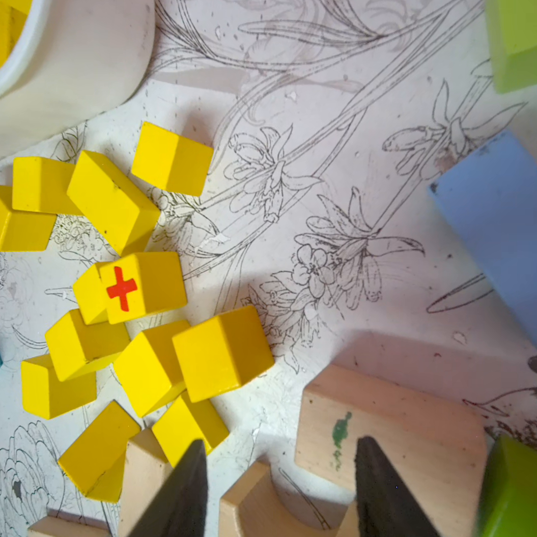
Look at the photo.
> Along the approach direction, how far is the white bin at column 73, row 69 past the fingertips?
12.0 centimetres
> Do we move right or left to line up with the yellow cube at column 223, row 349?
Left
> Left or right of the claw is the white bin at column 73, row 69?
Left
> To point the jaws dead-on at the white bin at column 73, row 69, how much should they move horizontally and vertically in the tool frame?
Left 9.9 centimetres, up 9.2 centimetres
